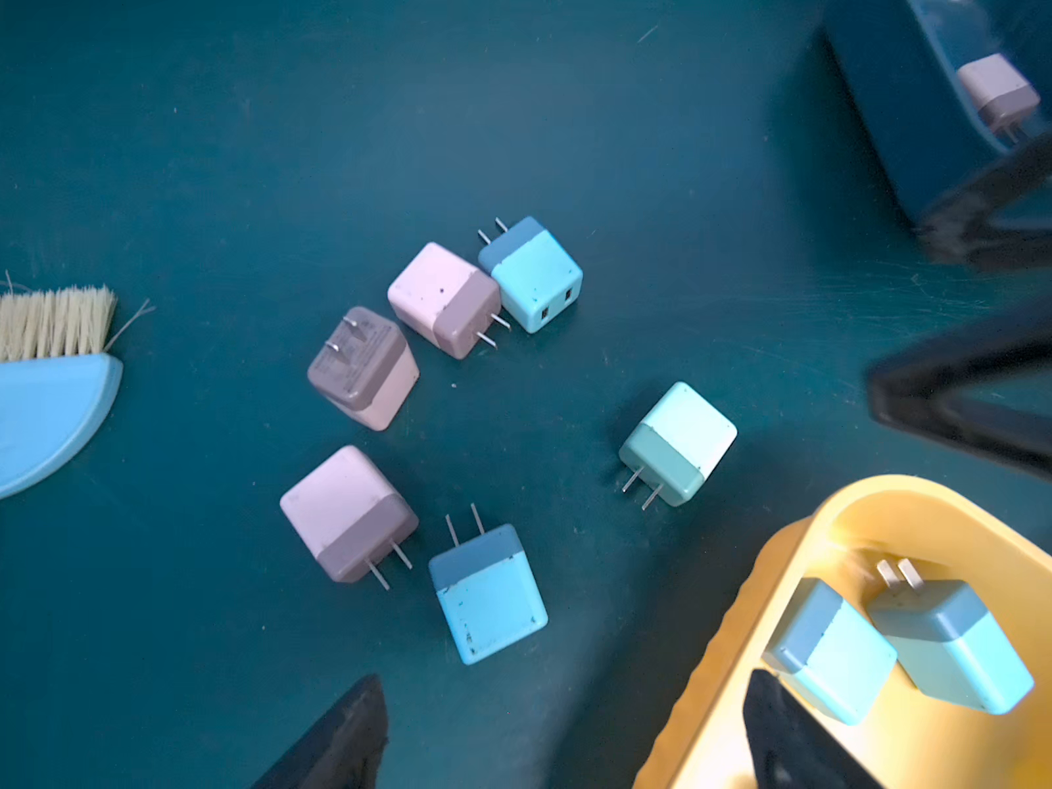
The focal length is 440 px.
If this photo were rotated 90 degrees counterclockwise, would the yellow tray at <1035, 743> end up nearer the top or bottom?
top
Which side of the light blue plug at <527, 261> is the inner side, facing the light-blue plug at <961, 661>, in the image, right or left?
right
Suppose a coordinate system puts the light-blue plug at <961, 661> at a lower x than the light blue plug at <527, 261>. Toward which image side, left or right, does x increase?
left
